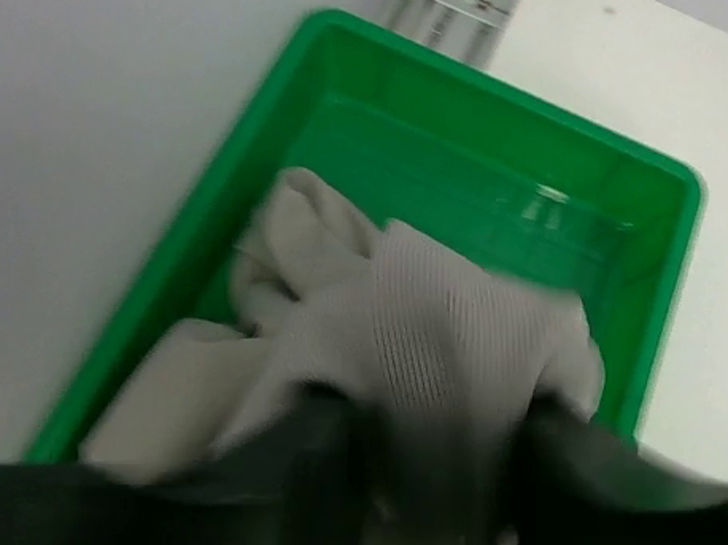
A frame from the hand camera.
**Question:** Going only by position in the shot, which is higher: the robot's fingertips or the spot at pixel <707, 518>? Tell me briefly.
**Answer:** In the shot, the robot's fingertips appear higher than the spot at pixel <707, 518>.

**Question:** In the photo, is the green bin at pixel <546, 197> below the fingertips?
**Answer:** no

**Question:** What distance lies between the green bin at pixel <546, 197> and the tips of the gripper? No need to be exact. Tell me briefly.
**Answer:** approx 26 cm

